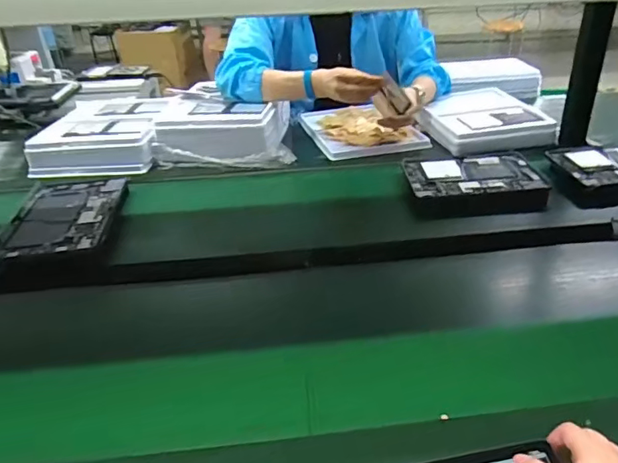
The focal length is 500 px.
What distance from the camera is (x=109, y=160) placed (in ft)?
3.579

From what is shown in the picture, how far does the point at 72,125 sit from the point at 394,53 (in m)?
0.816

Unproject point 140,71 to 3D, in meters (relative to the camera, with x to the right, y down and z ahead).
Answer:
(-0.588, -0.563, 1.820)

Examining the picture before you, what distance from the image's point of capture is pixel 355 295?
0.838 m

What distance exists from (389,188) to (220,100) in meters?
0.495

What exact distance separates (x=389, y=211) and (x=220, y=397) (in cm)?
44.0

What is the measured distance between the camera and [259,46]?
4.006 ft

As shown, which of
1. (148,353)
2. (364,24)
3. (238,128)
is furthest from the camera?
(364,24)

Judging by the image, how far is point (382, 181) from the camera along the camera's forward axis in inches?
37.14

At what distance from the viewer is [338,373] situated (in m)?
0.803

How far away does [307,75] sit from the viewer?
1.116m

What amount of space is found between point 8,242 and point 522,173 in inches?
36.19

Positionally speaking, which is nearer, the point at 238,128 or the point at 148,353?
the point at 148,353

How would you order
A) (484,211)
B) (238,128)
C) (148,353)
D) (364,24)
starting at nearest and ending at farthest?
(148,353) < (484,211) < (238,128) < (364,24)

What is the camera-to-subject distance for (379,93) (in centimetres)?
106.4

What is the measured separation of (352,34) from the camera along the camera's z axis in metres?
1.297

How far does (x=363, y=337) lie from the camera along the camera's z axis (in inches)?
32.63

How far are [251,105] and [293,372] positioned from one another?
24.69 inches

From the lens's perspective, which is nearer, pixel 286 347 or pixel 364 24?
pixel 286 347

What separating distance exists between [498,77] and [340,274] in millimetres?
1061

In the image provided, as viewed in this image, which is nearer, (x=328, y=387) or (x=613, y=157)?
(x=328, y=387)

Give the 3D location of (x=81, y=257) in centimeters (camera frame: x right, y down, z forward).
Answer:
(-34.7, 3.9, 80.4)

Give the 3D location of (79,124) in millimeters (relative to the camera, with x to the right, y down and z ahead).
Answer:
(-521, -245, 1194)
